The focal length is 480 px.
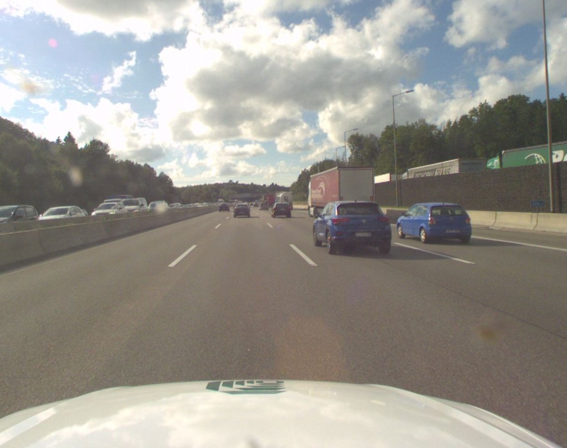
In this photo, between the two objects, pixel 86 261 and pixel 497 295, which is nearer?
pixel 497 295

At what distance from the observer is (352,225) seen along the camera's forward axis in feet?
40.7

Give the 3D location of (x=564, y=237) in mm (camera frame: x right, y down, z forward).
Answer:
(10145, 436, 18637)

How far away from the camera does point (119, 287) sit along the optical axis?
8.55 meters

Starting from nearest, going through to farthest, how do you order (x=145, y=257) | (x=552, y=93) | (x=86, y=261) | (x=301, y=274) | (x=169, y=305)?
1. (x=169, y=305)
2. (x=301, y=274)
3. (x=86, y=261)
4. (x=145, y=257)
5. (x=552, y=93)

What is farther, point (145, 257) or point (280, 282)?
point (145, 257)

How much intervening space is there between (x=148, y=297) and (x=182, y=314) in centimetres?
137

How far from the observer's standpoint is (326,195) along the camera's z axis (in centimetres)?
3865

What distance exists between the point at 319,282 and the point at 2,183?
6741cm

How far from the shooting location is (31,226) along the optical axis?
15983 mm

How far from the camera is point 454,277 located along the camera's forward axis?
9.64 meters

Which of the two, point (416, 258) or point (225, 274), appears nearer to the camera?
point (225, 274)

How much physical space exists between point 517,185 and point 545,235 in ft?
39.2

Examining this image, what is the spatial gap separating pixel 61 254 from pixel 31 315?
8.68 m

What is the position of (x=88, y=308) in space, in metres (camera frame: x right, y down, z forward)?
(-2.89, 1.23, 6.81)

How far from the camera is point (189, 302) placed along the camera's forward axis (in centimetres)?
733

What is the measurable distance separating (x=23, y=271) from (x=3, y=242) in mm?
1817

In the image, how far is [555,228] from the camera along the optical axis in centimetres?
2098

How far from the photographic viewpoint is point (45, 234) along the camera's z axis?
1438 centimetres

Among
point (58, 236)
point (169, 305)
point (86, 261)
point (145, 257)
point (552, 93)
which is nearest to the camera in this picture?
point (169, 305)

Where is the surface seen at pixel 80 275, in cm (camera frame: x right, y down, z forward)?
(-446, 109, 1004)

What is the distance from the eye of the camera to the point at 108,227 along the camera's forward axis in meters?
21.0

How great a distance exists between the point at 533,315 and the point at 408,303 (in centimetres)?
157
